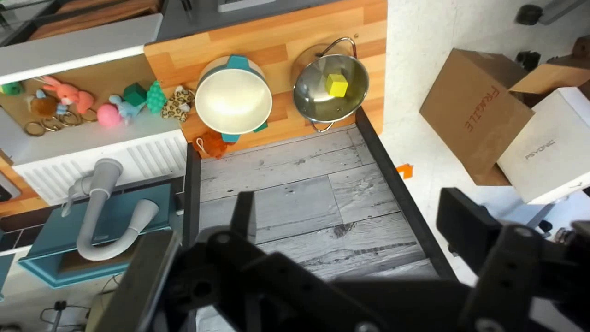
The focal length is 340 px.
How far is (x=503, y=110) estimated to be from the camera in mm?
1046

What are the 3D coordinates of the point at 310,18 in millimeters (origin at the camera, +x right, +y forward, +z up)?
(26, 535, 234)

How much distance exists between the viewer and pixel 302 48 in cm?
56.4

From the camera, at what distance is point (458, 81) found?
1226 mm

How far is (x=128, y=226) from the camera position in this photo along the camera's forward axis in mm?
537

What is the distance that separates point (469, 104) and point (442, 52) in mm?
235

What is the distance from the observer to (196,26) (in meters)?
0.571

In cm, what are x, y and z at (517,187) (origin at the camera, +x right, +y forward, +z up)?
(74.7, 112.9, -7.3)

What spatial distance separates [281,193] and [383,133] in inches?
40.25

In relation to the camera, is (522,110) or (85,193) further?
(522,110)

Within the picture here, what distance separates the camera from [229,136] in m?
0.591

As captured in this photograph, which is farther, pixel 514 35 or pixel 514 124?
pixel 514 35

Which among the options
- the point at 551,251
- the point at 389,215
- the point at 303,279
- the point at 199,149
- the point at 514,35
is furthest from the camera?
the point at 514,35

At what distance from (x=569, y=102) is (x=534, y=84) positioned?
0.336ft

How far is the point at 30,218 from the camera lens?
685 millimetres

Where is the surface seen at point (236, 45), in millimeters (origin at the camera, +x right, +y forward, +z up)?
(-92, 542, 194)

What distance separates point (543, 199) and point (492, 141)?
0.785 ft

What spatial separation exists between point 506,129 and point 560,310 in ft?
3.605

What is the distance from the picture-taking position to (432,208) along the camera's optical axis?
1947 millimetres

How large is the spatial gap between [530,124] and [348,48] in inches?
32.70

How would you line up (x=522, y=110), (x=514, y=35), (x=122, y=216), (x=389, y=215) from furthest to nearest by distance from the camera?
(x=514, y=35) → (x=522, y=110) → (x=122, y=216) → (x=389, y=215)

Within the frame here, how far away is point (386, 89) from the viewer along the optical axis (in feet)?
4.416

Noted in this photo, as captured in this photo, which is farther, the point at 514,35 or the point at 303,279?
the point at 514,35
